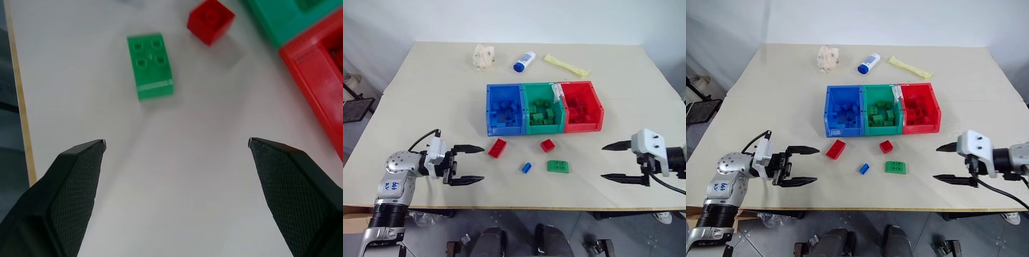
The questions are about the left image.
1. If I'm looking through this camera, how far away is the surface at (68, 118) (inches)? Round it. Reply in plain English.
Seen from the camera, the surface at (68, 118) lies at a depth of 7 in.
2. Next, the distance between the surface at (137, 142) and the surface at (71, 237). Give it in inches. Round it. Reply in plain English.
The actual distance between the surface at (137, 142) and the surface at (71, 237) is close to 5 in.
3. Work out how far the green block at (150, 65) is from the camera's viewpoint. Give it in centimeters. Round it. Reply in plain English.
The range from the camera to the green block at (150, 65) is 18 cm.
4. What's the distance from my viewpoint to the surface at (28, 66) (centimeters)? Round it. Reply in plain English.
The camera sees the surface at (28, 66) at a depth of 19 cm.
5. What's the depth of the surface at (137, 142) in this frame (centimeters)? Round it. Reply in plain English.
Measured from the camera, the surface at (137, 142) is 18 cm away.
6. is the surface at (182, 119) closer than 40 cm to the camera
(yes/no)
Yes.
